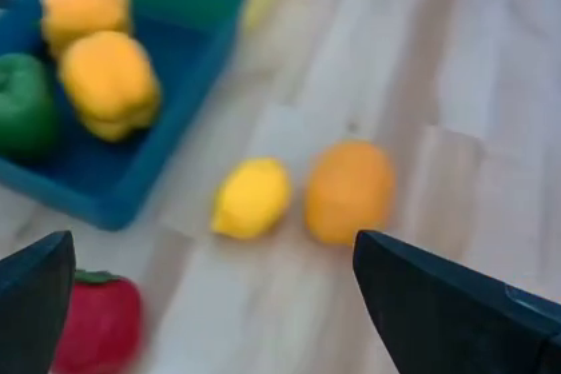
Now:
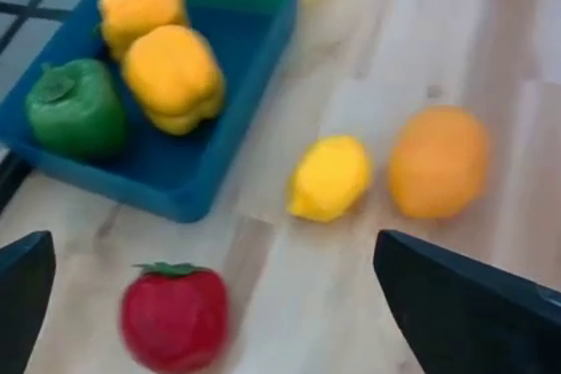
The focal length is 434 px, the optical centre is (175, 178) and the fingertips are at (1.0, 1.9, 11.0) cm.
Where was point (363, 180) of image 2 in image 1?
[282, 203]
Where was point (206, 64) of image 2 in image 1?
[144, 75]
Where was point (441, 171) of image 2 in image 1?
[351, 200]
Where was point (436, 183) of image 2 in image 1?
[346, 211]
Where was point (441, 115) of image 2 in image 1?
[356, 148]
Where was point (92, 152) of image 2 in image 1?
[18, 150]
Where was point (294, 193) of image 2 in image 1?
[217, 209]
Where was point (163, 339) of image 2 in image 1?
[73, 348]
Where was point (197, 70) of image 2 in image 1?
[134, 79]
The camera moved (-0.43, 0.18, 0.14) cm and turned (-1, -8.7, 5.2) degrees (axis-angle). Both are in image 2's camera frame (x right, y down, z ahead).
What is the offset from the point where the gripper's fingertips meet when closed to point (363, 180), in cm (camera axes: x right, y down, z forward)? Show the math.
In image 1: (282, 203)
Lens distortion: small
With the camera's turn undone = (282, 203) rotated by (1, 8.7, -5.2) degrees = (357, 183)
Disparity in x = 357 − 363 = -6 px, too small to triangulate
Estimated depth ≈ 27.7 cm
Right of the camera = (x − centre x) × depth ÷ focal length = (363 − 175) × 27.7 ÷ 434 = 12.0 cm
Down from the camera = (y − centre y) × depth ÷ focal length = (180 − 178) × 27.7 ÷ 434 = 0.1 cm
From the fingertips = (right, down, depth) − fingertips = (12.0, 0.1, 27.7) − (1.0, 1.9, 11.0) = (11.0, -1.8, 16.7) cm
Is that point where the fingertips would close? no
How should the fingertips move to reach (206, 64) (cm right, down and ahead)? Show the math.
In image 1: (144, 75)
Lens distortion: small
With the camera's turn undone = (144, 75) rotated by (1, 8.7, -5.2) degrees = (200, 67)
Disparity in x = 200 − 206 = -6 px, too small to triangulate
Estimated depth ≈ 32.8 cm
Right of the camera = (x − centre x) × depth ÷ focal length = (206 − 175) × 32.8 ÷ 434 = 2.3 cm
Down from the camera = (y − centre y) × depth ÷ focal length = (64 − 178) × 32.8 ÷ 434 = -8.6 cm
From the fingertips = (right, down, depth) − fingertips = (2.3, -8.6, 32.8) − (1.0, 1.9, 11.0) = (1.3, -10.5, 21.8) cm
Is that point where the fingertips would close? no
